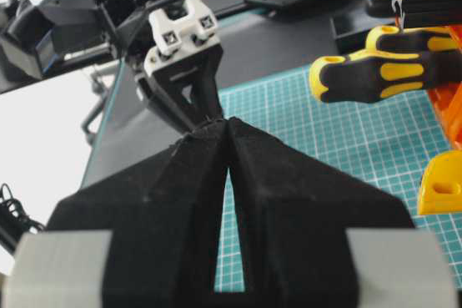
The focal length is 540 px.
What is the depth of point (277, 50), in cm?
66.3
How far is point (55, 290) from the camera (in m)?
0.050
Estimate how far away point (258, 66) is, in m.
0.650
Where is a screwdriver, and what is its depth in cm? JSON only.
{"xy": [367, 76], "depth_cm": 32.3}
